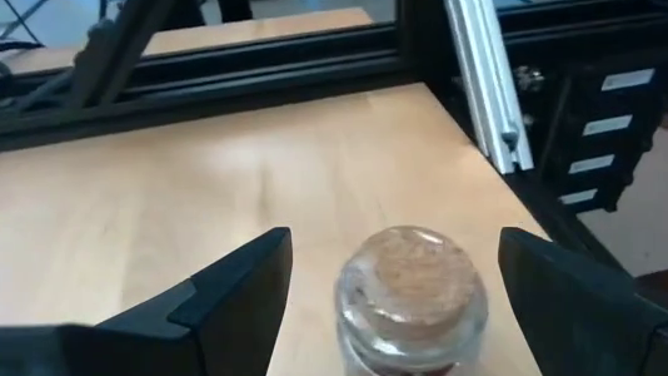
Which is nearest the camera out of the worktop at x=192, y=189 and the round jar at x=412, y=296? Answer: round jar
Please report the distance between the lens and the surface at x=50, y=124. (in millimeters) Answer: 260
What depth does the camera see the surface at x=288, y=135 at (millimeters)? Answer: 252
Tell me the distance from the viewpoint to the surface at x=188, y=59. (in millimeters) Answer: 301
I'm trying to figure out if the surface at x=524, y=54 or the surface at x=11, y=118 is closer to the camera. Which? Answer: surface at x=11, y=118
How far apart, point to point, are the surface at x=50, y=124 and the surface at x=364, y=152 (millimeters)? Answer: 197
